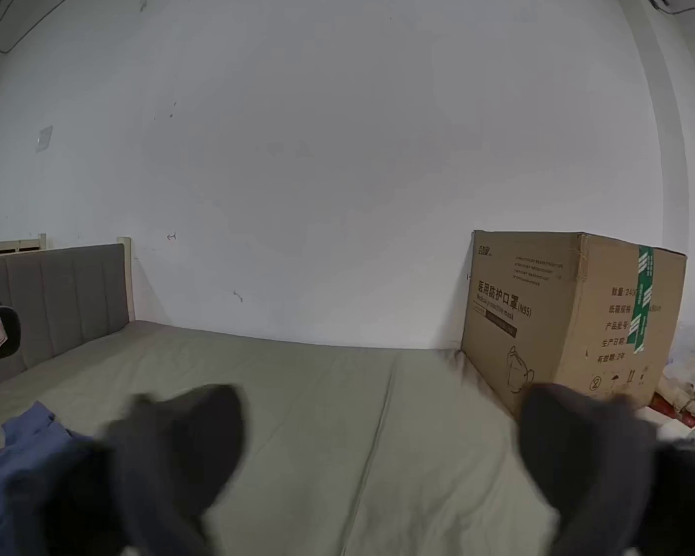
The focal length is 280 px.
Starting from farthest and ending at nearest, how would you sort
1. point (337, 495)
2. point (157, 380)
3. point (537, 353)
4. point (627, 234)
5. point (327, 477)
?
point (627, 234) > point (157, 380) > point (537, 353) > point (327, 477) > point (337, 495)

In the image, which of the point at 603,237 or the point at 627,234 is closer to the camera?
the point at 603,237

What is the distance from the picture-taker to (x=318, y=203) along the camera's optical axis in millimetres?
1036

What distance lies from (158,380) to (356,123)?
110.6 centimetres

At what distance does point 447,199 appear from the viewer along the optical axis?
3.332 ft

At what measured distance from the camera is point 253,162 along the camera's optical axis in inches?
40.01

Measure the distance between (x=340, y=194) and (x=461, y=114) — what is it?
59.7cm

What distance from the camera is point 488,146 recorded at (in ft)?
3.155

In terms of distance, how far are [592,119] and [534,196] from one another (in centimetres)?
59.1

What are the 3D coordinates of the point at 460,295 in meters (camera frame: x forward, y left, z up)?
(1.078, -0.456, -0.076)

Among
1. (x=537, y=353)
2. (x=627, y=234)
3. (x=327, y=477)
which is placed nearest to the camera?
(x=327, y=477)

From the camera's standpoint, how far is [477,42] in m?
0.859

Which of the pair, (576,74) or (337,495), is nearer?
(337,495)

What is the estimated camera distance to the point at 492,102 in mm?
918

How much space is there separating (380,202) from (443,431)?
800mm

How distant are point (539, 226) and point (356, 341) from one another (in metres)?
0.921

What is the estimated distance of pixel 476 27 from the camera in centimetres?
83.8

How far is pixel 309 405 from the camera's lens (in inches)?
26.81

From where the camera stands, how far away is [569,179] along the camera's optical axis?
0.954 m

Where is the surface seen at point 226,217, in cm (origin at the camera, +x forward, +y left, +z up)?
(105.4, 48.7, 23.5)

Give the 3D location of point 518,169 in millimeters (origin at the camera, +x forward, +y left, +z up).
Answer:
(969, -705, 449)

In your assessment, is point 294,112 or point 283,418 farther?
point 294,112

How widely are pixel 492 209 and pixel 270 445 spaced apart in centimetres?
109.4
